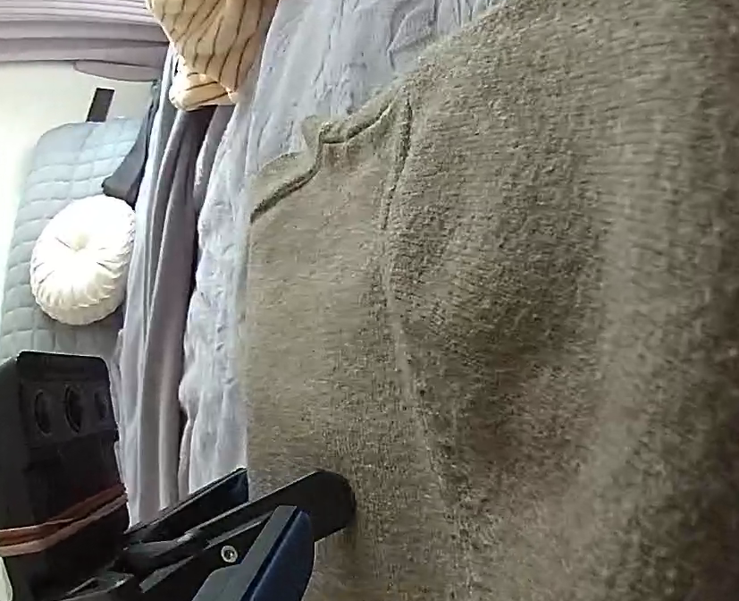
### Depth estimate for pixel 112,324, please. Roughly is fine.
Around 57 in.

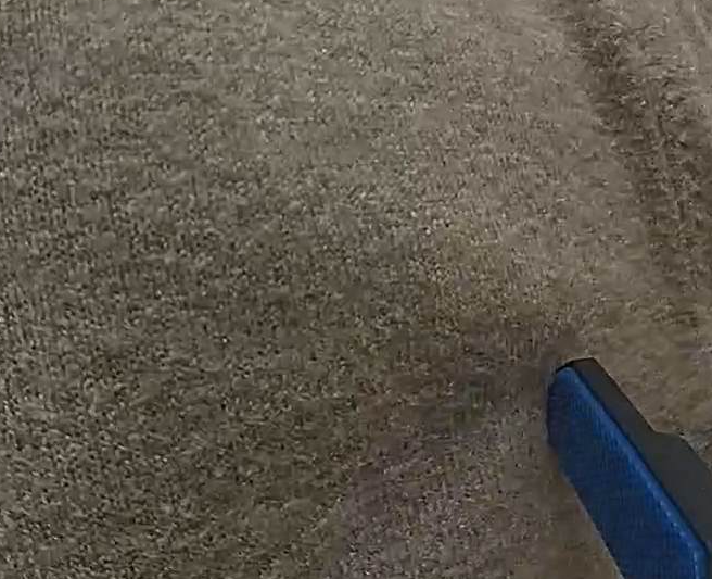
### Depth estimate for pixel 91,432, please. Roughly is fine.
Around 3 in.

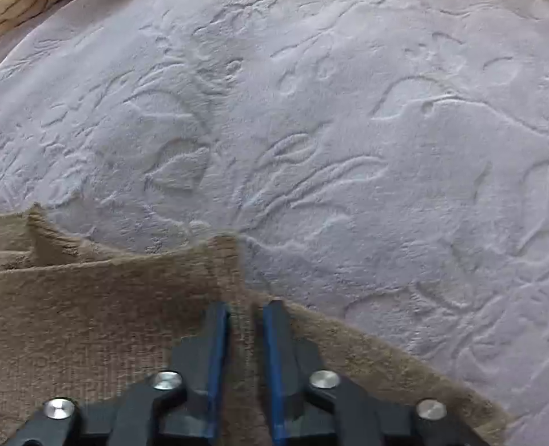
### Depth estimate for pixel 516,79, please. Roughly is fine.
Around 6 in.

